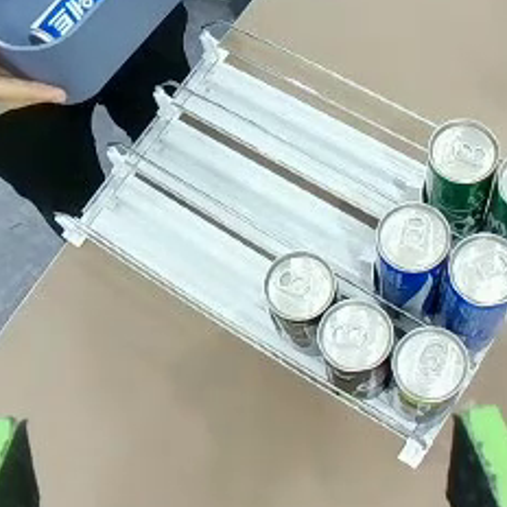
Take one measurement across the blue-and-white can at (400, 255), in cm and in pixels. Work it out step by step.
Actual size ≈ 4.6 cm
Endpoints: (376, 250), (442, 266)
Size in pixels = √((442 - 376)² + (266 - 250)²) = 68 px
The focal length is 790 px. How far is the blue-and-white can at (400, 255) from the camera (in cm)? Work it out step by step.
Distance = focal length × actual size / size in pixels = 790 × 4.6 / 68 = 53.4 cm
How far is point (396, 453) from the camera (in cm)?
59.9
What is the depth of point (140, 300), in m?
0.690
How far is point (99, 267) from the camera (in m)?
0.710
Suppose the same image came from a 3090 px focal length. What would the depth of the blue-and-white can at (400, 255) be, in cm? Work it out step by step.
Distance = focal length × actual size / size in pixels = 3090 × 4.6 / 68 = 209.0 cm
